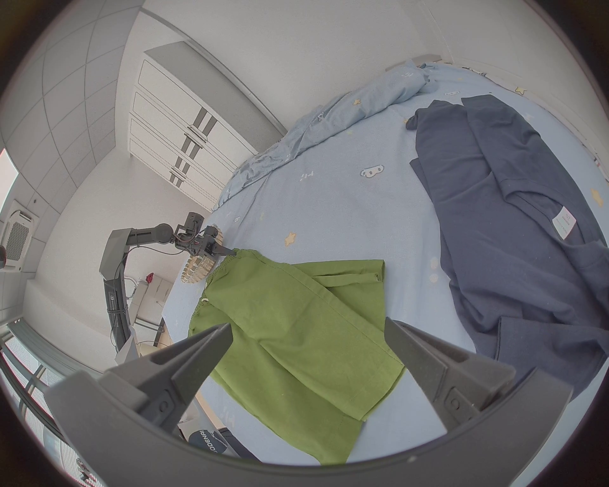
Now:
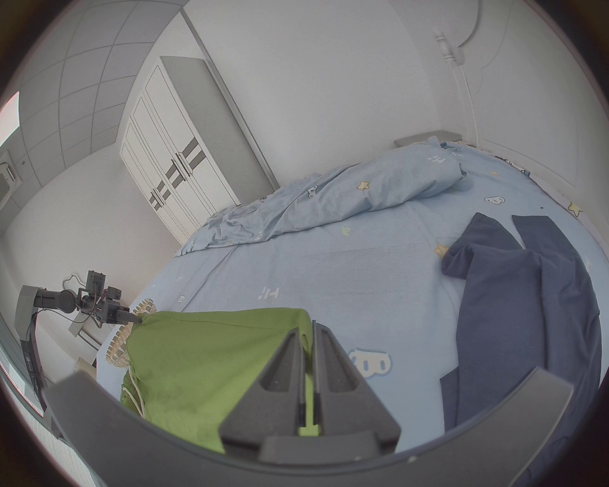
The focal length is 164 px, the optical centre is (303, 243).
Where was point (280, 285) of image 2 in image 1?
[313, 169]
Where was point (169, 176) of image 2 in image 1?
[185, 150]
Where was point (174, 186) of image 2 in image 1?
[192, 157]
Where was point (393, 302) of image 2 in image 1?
[381, 148]
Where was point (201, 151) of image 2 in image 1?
[211, 117]
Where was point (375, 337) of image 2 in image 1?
[373, 162]
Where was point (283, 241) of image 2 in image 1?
[307, 153]
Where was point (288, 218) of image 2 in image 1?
[308, 138]
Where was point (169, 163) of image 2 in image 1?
[183, 138]
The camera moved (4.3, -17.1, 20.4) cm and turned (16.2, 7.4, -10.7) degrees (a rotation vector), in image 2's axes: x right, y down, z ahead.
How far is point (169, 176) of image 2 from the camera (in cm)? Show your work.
In image 1: (185, 150)
Lens distortion: too large to triangulate
Depth ≈ 126.5 cm
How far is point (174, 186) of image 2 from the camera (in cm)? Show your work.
In image 1: (192, 157)
Lens distortion: too large to triangulate
Depth ≈ 132.9 cm
